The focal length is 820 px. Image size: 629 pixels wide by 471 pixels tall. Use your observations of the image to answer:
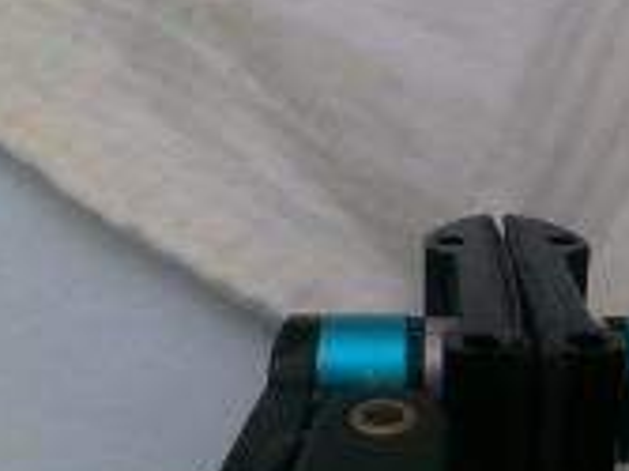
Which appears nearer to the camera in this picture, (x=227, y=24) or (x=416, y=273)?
(x=416, y=273)

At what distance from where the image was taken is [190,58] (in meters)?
0.158

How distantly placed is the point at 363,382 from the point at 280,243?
0.053 metres

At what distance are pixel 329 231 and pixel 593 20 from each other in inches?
2.52

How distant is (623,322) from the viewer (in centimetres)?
8.0

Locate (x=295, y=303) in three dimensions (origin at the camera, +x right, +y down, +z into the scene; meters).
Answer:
(-0.002, 0.010, 0.127)

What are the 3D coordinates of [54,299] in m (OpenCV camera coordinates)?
(-0.041, 0.010, 0.135)

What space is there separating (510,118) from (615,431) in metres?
0.076

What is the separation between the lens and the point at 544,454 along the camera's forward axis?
76mm

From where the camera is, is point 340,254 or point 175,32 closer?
point 340,254

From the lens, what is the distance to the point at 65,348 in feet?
0.427

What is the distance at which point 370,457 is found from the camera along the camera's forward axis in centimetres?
6.7

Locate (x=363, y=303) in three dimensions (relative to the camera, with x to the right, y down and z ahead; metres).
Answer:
(0.007, 0.010, 0.115)

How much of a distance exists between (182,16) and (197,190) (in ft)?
0.138

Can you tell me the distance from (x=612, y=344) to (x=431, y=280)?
28 mm

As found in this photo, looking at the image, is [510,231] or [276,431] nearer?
[276,431]

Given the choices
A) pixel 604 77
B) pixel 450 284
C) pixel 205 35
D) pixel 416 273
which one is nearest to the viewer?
pixel 450 284

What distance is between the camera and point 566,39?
0.475 feet

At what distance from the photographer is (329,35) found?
155 mm

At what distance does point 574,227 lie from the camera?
125 mm

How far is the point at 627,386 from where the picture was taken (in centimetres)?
7.5

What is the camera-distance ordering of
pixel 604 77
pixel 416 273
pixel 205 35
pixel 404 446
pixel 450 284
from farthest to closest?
pixel 205 35
pixel 604 77
pixel 416 273
pixel 450 284
pixel 404 446
